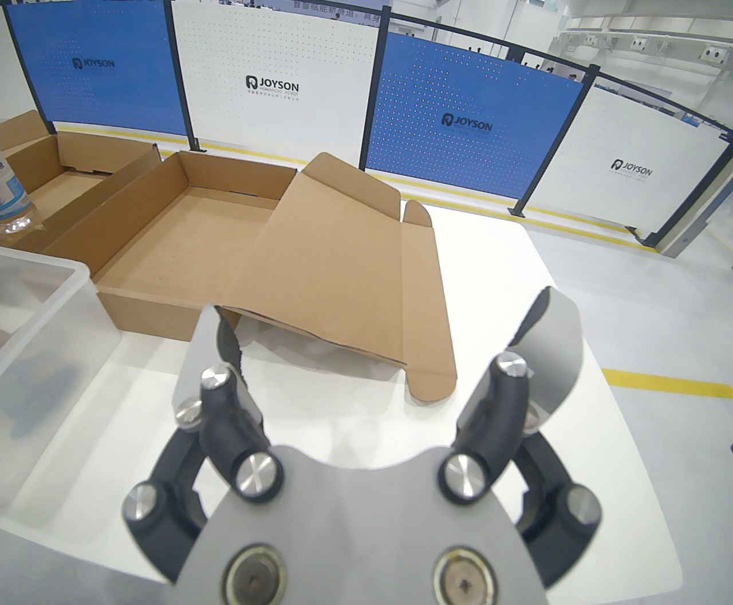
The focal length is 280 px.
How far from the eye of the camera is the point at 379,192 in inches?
19.68

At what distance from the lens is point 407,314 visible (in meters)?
0.367

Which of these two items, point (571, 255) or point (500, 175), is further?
point (500, 175)

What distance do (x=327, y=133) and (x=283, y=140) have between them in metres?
0.398

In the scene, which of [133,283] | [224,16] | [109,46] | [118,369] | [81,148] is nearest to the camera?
[118,369]

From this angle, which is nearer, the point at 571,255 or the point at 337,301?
the point at 337,301

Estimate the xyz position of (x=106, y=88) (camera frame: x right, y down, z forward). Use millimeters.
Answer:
(-2156, -1693, 2047)

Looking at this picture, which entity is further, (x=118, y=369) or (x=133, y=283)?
(x=133, y=283)

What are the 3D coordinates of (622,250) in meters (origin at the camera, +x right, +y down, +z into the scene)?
(2.235, -0.360, 2.275)

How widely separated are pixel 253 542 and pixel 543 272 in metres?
0.561

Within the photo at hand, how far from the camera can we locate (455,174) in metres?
2.349

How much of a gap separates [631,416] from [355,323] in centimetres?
162.0

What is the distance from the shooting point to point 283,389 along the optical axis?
0.279 meters

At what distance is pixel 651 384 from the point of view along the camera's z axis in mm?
1335

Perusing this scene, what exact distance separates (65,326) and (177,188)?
34.3 cm

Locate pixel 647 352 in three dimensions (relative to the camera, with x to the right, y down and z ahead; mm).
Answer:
(1633, 347, 1488)

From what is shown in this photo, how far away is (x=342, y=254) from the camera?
0.378 metres

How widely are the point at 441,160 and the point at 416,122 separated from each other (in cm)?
37.4

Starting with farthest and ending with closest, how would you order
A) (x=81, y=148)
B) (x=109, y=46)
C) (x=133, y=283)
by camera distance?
(x=109, y=46), (x=81, y=148), (x=133, y=283)

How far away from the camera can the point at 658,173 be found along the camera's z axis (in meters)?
2.060

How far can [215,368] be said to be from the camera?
84 mm

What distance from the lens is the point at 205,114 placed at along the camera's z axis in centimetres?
217.9

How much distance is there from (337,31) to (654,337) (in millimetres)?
2823
